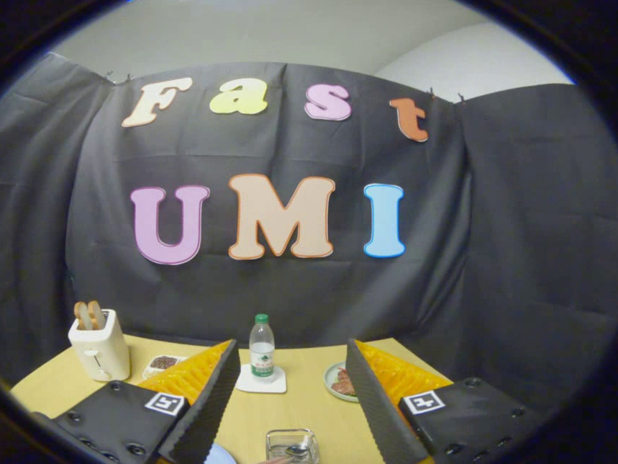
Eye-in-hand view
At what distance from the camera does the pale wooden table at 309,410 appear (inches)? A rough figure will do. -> I'd say 14 inches.
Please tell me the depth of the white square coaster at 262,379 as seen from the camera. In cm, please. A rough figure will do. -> The white square coaster at 262,379 sits about 45 centimeters away.
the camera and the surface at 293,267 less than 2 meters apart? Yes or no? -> yes
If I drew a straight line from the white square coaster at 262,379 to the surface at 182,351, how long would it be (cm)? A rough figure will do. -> approx 30 centimeters
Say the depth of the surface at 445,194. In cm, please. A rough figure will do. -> About 88 centimeters.
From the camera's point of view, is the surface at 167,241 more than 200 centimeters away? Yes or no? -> no
